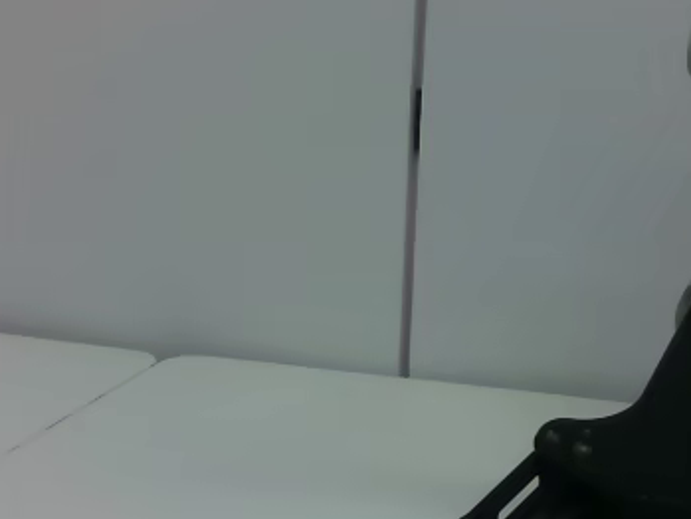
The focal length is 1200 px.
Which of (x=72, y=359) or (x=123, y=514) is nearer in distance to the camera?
(x=123, y=514)

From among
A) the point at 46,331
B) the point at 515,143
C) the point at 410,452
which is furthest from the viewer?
the point at 46,331

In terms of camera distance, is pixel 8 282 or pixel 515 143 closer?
pixel 515 143

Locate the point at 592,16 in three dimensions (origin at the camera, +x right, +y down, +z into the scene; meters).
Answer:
(0.153, -0.150, 0.776)

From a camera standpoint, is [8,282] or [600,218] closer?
[600,218]

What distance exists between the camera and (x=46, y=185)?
35.50 inches

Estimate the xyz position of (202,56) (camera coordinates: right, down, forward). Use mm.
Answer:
(-99, -141, 850)

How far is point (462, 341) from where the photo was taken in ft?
2.74

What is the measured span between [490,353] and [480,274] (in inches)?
2.19

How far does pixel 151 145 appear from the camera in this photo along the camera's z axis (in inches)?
34.35

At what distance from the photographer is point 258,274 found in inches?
34.17

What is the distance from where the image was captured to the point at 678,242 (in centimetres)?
78.6

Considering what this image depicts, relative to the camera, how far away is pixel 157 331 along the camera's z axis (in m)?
0.90

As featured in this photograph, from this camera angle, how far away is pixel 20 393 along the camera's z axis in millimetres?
782

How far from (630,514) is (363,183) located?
48.8 cm

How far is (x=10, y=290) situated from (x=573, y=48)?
1.490 ft

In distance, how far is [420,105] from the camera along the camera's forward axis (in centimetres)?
81.5

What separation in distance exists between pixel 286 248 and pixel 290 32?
0.15 m

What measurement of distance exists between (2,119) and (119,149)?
96mm

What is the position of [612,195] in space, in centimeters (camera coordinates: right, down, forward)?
(17.1, -4.1, 79.1)

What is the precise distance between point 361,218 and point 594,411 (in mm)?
204

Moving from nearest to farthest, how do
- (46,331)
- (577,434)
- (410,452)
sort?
(577,434), (410,452), (46,331)

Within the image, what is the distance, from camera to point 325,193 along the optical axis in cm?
84.3
